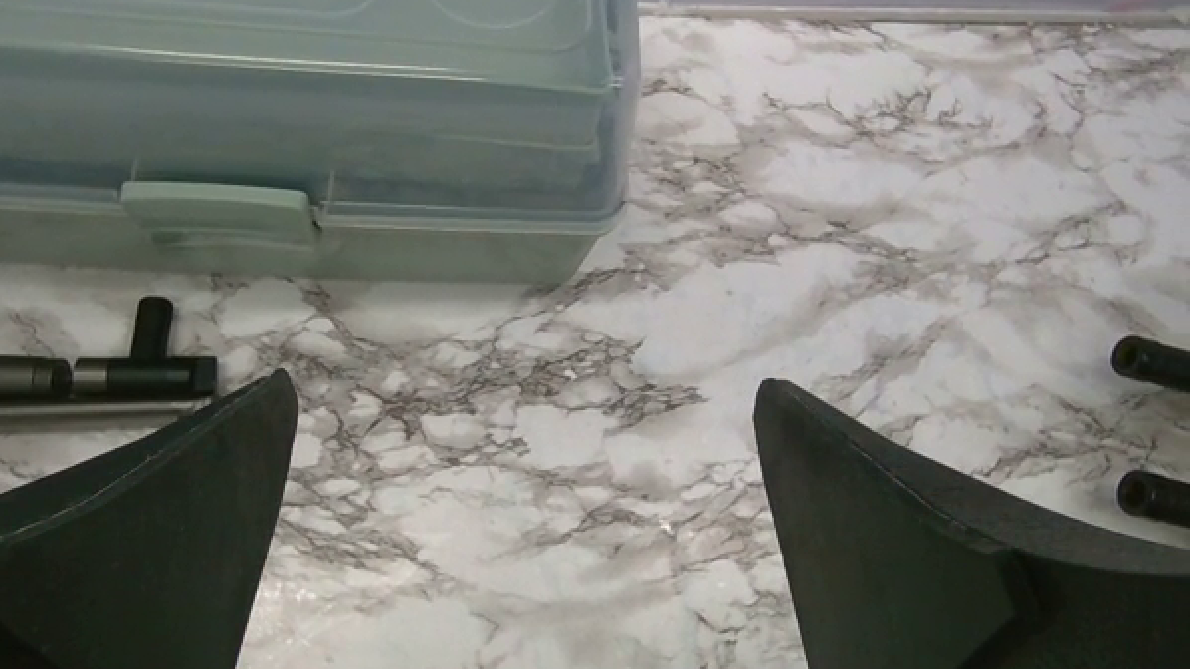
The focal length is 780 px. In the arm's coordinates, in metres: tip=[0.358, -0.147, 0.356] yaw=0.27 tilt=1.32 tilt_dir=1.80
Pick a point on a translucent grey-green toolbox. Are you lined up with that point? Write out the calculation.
Translucent grey-green toolbox: at (325, 44)
Where the gripper would land, going straight down: (463, 581)
Error right in the image ≈ -0.077 m
Error up in the image ≈ 0.198 m
Image right, in the arm's axes = (cos(yaw), sin(yaw)) = (cos(0.27), sin(0.27)) = (0.964, 0.267)
Image up, in the arm's axes = (-sin(yaw), cos(yaw)) = (-0.267, 0.964)
Move = error right × image right + error up × image up = -0.077 × (0.964, 0.267) + 0.198 × (-0.267, 0.964) = (-0.127, 0.170) m
Target = tip + move = (0.358, -0.147) + (-0.127, 0.170) = (0.231, 0.023) m
Distance to move = √((-0.127)² + 0.170²) = 0.212 m
Lined up (within 0.02 m)? 0.212 ≥ 0.02, so no
